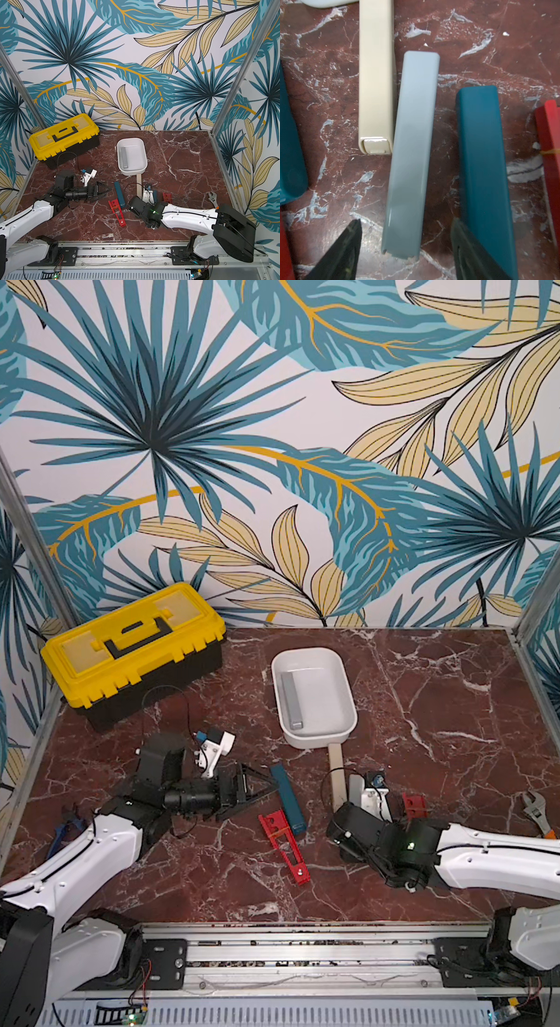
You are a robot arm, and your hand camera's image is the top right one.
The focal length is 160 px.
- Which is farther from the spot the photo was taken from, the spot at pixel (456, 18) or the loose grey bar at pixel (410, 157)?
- I'd go with the spot at pixel (456, 18).
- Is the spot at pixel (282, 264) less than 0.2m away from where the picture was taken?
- yes
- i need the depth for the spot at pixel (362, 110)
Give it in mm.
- Approximately 118mm.
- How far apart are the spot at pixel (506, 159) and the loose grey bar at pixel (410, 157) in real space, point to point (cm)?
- It comes to 8.6cm.
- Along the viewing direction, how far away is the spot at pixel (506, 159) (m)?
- Estimated at 0.142m.
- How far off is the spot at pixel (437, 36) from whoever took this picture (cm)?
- Its depth is about 15.8cm.
